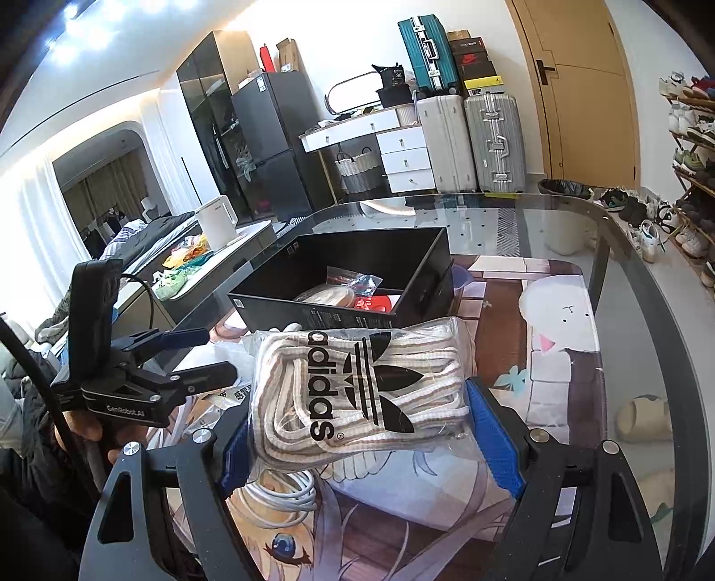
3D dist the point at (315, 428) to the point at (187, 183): 379.7 cm
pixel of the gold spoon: gold spoon not visible
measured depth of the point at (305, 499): 12.3 cm
